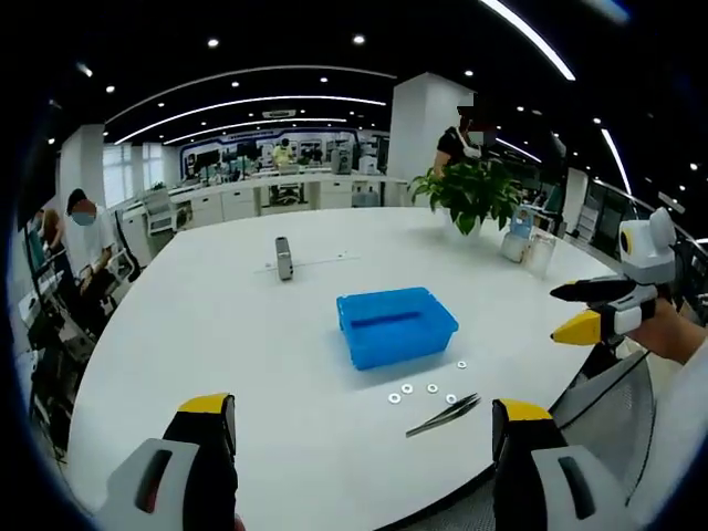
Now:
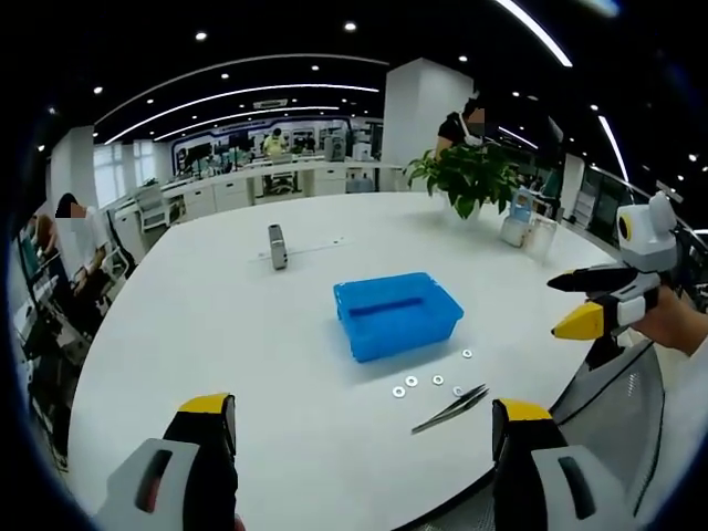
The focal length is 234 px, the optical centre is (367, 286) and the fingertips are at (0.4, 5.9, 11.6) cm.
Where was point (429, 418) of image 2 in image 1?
[423, 422]
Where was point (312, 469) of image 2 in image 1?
[310, 468]
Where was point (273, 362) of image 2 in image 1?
[276, 368]
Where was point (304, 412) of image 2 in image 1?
[304, 414]
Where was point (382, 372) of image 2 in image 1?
[379, 379]
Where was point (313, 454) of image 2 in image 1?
[311, 454]
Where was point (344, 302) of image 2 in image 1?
[346, 314]
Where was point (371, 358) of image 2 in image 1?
[369, 367]
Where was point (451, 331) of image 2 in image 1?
[447, 343]
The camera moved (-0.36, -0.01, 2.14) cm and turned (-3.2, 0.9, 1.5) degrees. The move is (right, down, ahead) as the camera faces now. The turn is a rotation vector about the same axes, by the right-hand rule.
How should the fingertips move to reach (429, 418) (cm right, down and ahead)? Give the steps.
Same point in image 1: (423, 422)
Lens distortion: too large to triangulate
Depth by eye ≈ 23.7 cm
Right of the camera ≈ 7.3 cm
Down from the camera ≈ 15.6 cm
From the fingertips = (right, down, depth) - fingertips = (7.3, 15.6, 23.7) - (0.4, 5.9, 11.6) = (6.9, 9.7, 12.1) cm
Would the fingertips close on that exact spot? no
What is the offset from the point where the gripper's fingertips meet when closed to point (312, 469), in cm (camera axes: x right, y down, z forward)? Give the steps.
Same point in image 1: (310, 468)
Lens distortion: large, but it mostly cancels out here
Corrected for the turn = (310, 468) rotated by (3.2, -0.9, -1.5) degrees = (313, 450)
Disparity in y = 450 - 469 = -19 px
Pixels from centre = 450 - 286 = 164 px
Depth = (focal length · move down - pixels from centre · move ahead) / disparity = (234 · (-0.01) - 164 · 2.14) / (-19) = (-2.34 - 350.96) / (-19) = -353.3 / (-19) = 18.6 cm
Right of the camera ≈ -5.9 cm
Down from the camera ≈ 19.5 cm
From the fingertips = (right, down, depth) - fingertips = (-5.9, 19.5, 18.6) - (0.4, 5.9, 11.6) = (-6.3, 13.6, 7.0) cm
Would the fingertips close on that exact spot? no
